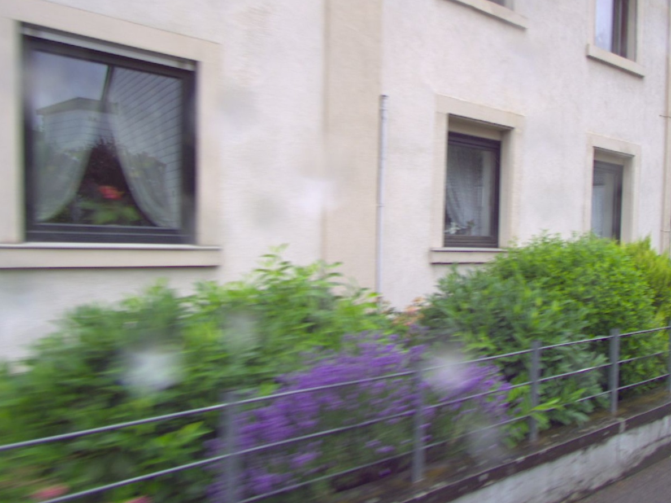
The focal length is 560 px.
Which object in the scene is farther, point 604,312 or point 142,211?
point 142,211

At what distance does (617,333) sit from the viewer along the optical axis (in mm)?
3995

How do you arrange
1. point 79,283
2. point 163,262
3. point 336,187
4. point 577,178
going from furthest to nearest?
point 577,178 > point 336,187 > point 163,262 > point 79,283

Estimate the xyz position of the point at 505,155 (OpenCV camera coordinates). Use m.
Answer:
(2.00, -1.08, 6.47)

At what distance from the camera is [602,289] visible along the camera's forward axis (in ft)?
13.4

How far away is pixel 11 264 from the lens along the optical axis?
373 centimetres

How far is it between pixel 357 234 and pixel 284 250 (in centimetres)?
74

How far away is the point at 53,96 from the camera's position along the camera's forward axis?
13.9 ft

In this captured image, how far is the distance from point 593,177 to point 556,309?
195 inches

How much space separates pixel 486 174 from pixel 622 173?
2.71 m

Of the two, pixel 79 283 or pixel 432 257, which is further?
pixel 432 257

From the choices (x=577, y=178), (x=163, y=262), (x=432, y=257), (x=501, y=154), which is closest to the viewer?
(x=163, y=262)

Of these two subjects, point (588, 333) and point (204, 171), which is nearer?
point (588, 333)

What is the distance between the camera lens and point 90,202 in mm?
4180

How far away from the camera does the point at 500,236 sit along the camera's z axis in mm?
6537

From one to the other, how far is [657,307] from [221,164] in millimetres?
3609

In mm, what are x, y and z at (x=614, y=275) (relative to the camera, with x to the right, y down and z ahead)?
(2147, 178, 4159)

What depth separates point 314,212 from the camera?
5.01 meters

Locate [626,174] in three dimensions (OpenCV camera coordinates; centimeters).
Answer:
(430, -110, 799)

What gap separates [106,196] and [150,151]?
0.55 meters

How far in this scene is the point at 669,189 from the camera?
837 cm

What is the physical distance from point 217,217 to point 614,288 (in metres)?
3.14

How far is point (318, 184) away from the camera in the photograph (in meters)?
5.03
